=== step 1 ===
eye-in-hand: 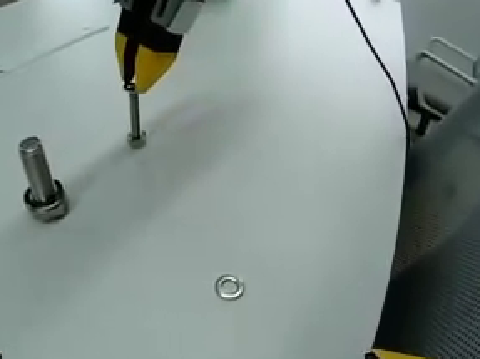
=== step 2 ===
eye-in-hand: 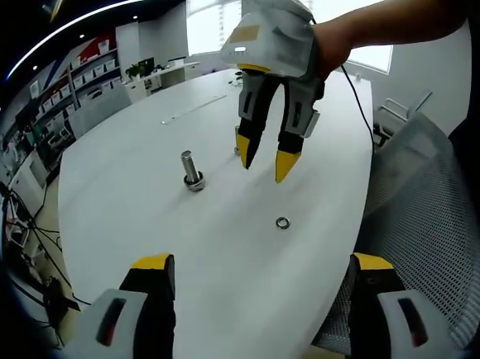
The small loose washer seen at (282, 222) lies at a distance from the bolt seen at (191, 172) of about 15.7 centimeters.
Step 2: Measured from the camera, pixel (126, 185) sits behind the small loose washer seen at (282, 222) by 8.2 centimeters.
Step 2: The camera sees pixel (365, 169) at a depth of 30.6 centimeters.
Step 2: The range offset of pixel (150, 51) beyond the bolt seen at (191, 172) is 288.9 centimeters.
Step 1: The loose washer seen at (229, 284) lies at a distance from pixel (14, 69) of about 50.7 centimeters.
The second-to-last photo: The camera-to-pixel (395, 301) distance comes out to 26.5 centimeters.
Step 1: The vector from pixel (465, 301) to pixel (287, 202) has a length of 17.3 centimeters.
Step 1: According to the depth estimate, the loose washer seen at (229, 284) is 23.6 centimeters from the camera.
